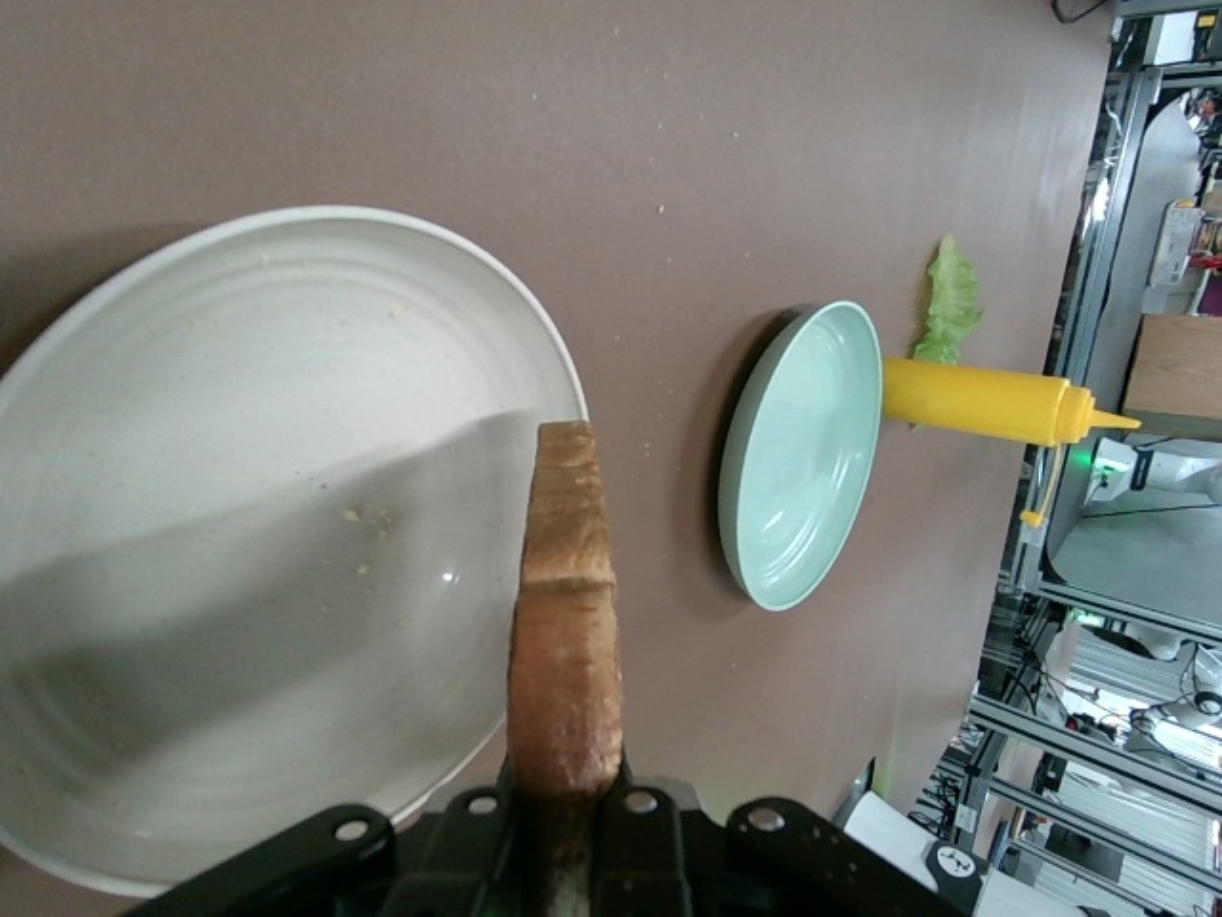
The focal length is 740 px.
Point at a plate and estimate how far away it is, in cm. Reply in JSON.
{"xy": [804, 428], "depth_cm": 50.8}
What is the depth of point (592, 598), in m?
0.128
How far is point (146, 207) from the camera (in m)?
0.182
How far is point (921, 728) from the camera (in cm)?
111.8
